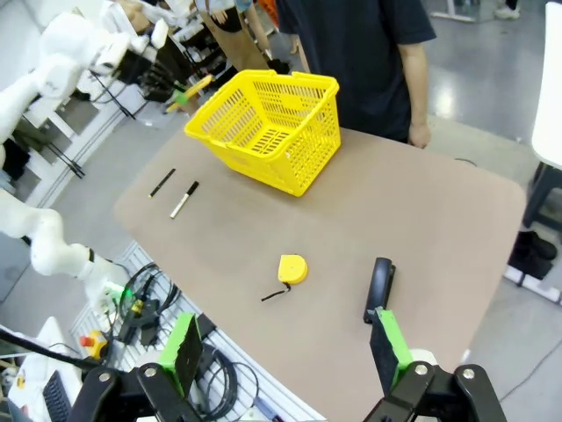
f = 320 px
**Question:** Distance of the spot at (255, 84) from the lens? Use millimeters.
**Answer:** approximately 848 mm

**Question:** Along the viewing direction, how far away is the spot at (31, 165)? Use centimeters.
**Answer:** approximately 319.7 cm

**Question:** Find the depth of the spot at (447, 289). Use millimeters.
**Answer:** approximately 514 mm

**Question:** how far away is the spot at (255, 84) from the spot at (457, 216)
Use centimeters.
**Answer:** approximately 63.4 cm

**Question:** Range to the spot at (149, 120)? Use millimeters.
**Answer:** approximately 3373 mm

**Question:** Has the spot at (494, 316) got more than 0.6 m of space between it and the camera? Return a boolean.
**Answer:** true

